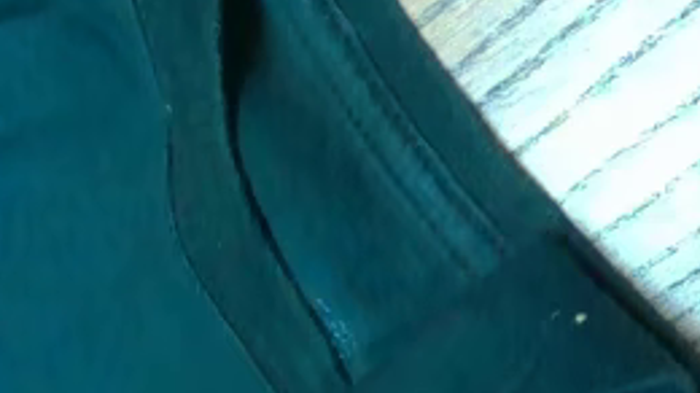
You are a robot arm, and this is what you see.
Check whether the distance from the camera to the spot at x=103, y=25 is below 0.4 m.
yes
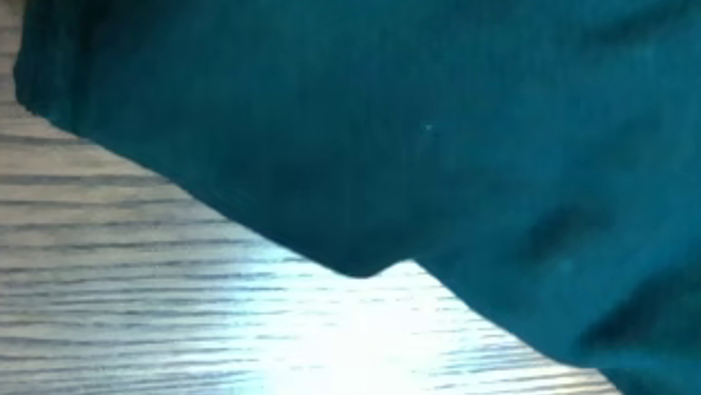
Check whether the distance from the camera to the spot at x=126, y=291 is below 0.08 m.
no
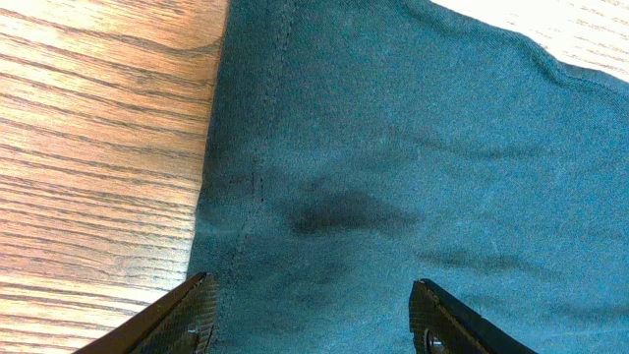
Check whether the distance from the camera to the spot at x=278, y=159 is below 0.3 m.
yes
